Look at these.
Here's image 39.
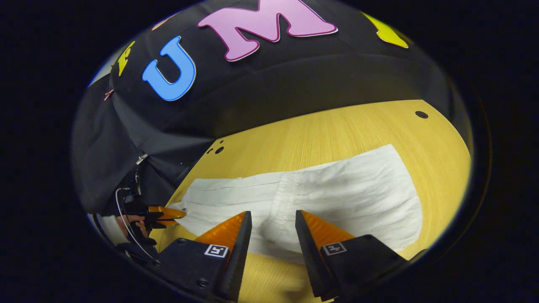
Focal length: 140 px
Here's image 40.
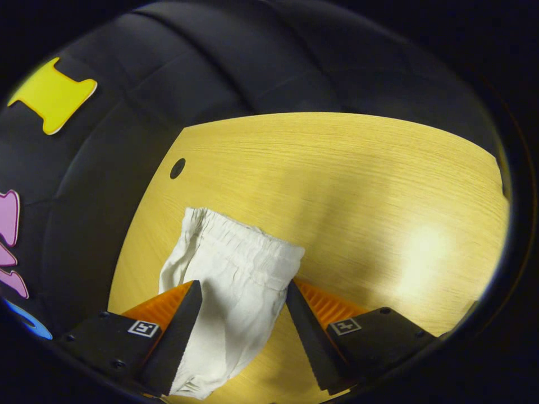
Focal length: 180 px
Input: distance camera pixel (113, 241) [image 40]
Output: 35.6 cm
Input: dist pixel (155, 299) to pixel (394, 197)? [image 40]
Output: 19.4 cm
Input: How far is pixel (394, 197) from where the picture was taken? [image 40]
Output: 12.3 cm
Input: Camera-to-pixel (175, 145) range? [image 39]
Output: 65.7 cm
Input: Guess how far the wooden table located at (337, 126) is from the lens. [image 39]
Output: 37.7 cm
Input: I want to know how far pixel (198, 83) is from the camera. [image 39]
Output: 38.2 cm
